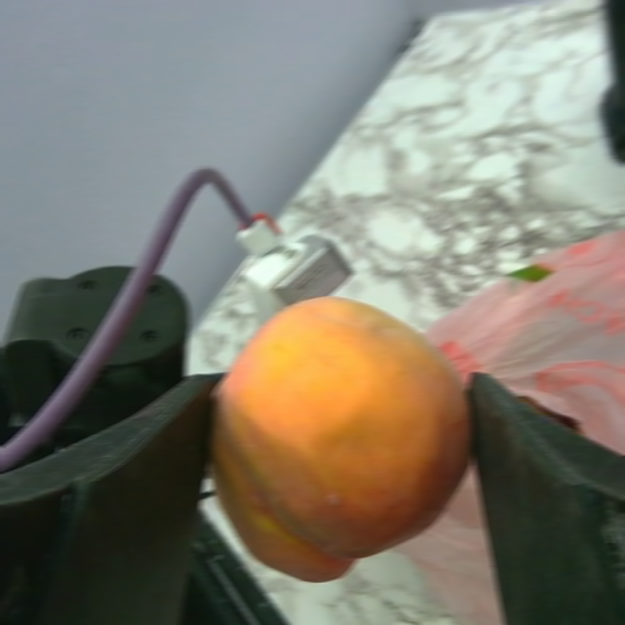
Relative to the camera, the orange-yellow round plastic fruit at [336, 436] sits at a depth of 12cm.
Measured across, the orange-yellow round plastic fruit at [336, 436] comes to 7cm.
